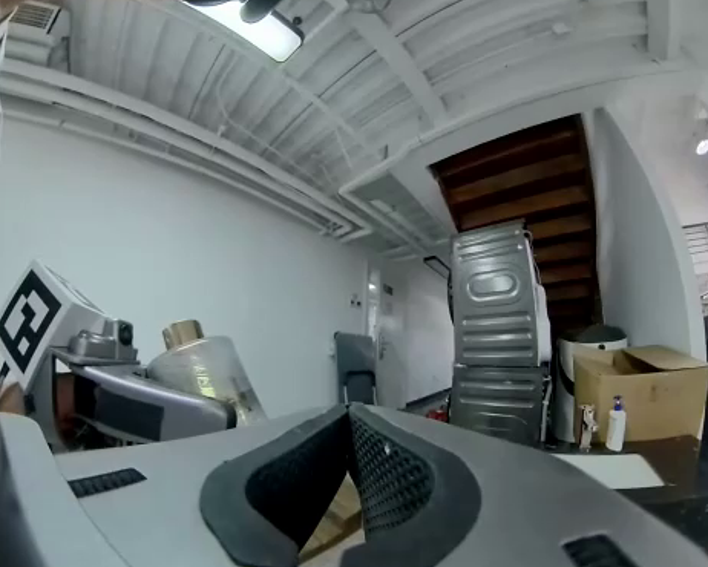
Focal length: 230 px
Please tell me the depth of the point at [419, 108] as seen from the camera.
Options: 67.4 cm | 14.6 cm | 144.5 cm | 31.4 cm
144.5 cm
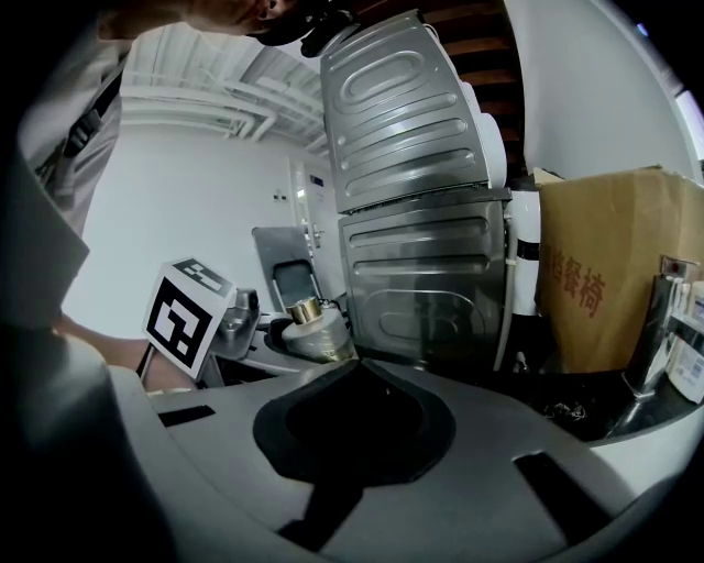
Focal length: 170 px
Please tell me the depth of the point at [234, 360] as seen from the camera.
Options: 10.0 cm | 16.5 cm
10.0 cm
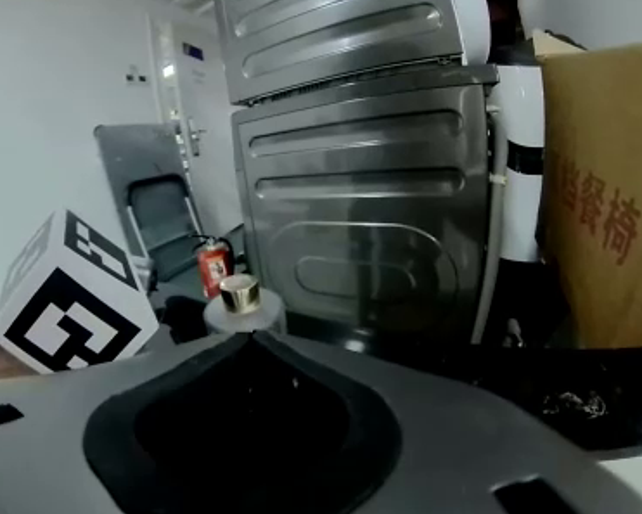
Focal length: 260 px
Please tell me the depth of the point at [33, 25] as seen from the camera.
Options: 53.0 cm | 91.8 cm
53.0 cm
